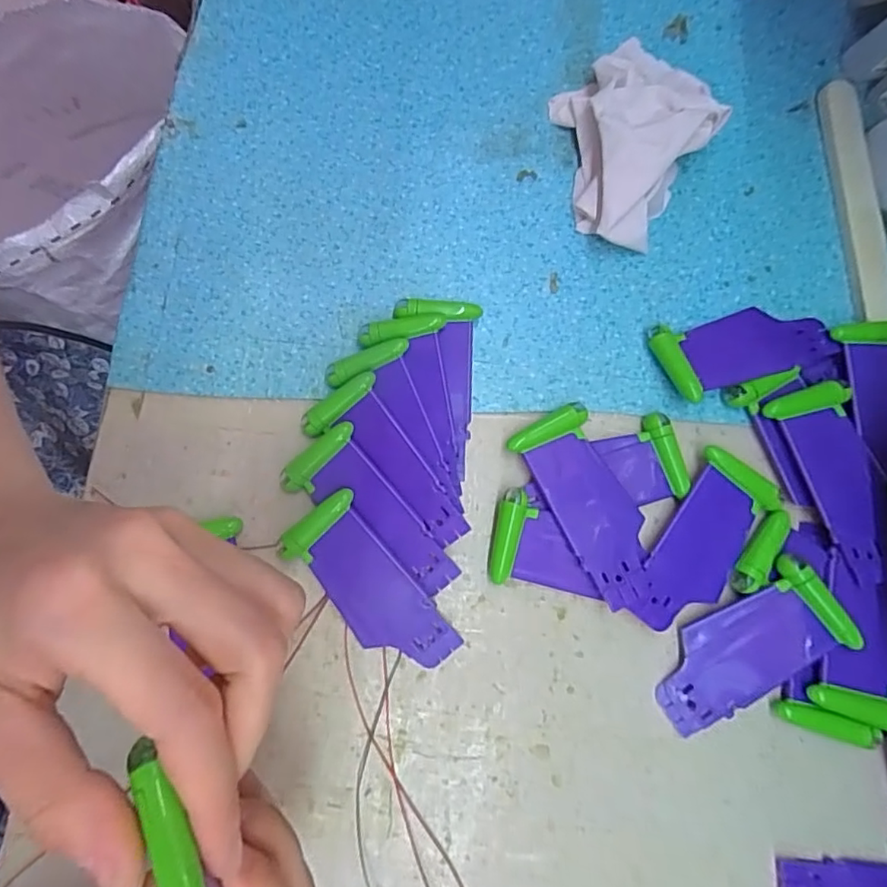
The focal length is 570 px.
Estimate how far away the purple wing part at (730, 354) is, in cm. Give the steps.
Edges: (662, 370), (816, 320)
Physical size ≈ 8.4 cm
Size in pixels = √((816 − 662)² + (370 − 320)²) = 162 px
Depth = focal length × physical size / size in pixels = 570 × 8.4 / 162 = 29.6 cm
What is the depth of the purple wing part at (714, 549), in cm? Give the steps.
Edges: (751, 467), (651, 628)
Physical size ≈ 9.0 cm
Size in pixels = √((751 − 651)² + (628 − 467)²) = 190 px
Depth = focal length × physical size / size in pixels = 570 × 9.0 / 190 = 27.0 cm
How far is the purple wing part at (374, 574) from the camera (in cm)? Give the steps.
Edges: (313, 507), (434, 667)
Physical size ≈ 9.3 cm
Size in pixels = √((434 − 313)² + (667 − 507)²) = 201 px
Depth = focal length × physical size / size in pixels = 570 × 9.3 / 201 = 26.4 cm
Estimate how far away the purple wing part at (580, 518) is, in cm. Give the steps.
Edges: (524, 427), (634, 605)
Physical size ≈ 10.1 cm
Size in pixels = √((634 − 524)² + (605 − 427)²) = 209 px
Depth = focal length × physical size / size in pixels = 570 × 10.1 / 209 = 27.5 cm
